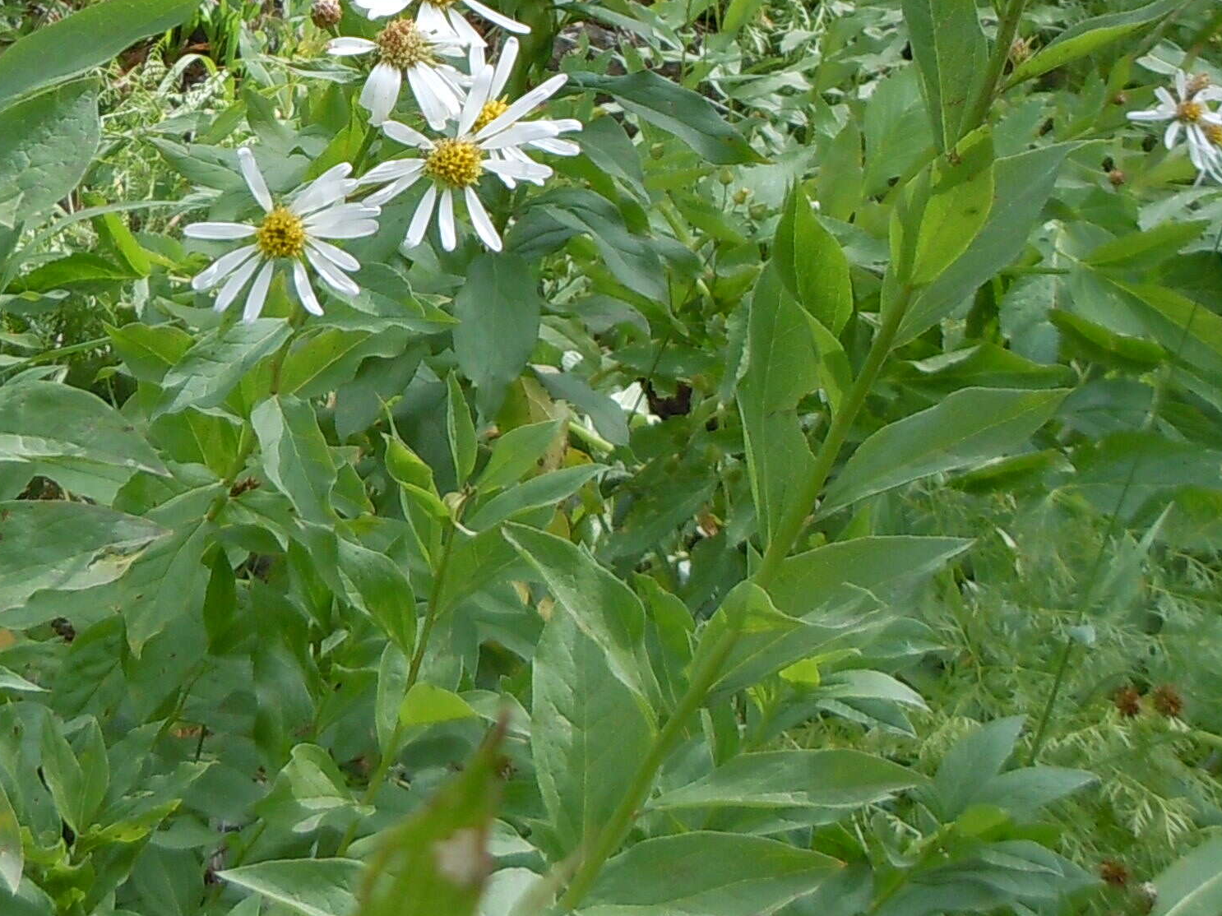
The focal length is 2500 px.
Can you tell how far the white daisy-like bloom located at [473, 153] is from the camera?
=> About 22.5 inches.
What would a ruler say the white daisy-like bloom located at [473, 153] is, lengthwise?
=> About 2.0 inches.
